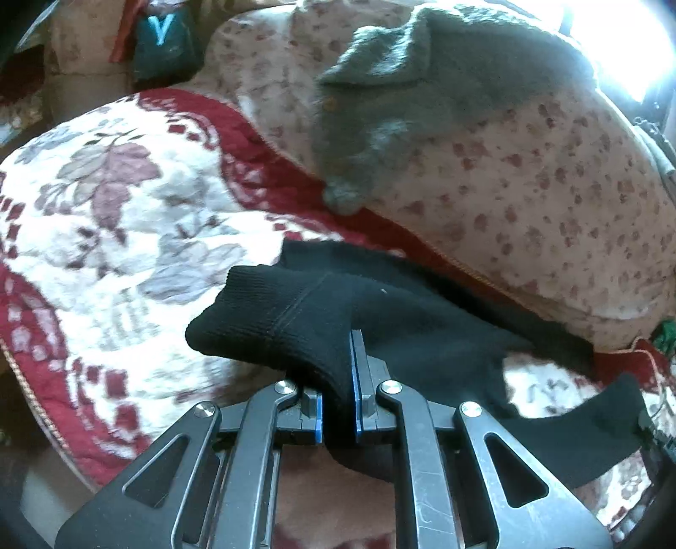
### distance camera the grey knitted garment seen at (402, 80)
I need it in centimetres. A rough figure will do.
33

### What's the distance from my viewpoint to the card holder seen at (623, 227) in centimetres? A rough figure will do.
not in frame

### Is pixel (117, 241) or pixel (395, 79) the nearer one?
pixel (117, 241)

